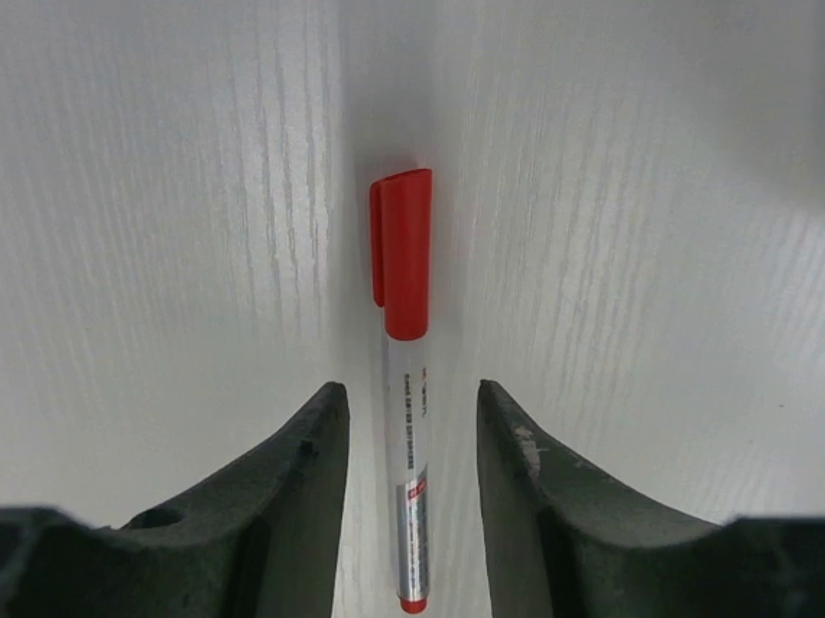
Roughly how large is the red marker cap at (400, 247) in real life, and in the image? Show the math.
Real span ≈ 4.2 cm
Edge pixels: (400, 173), (400, 340)
Span in pixels = 340 - 173 = 167 px
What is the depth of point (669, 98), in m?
0.140
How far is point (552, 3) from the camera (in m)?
0.132
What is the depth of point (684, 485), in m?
0.189
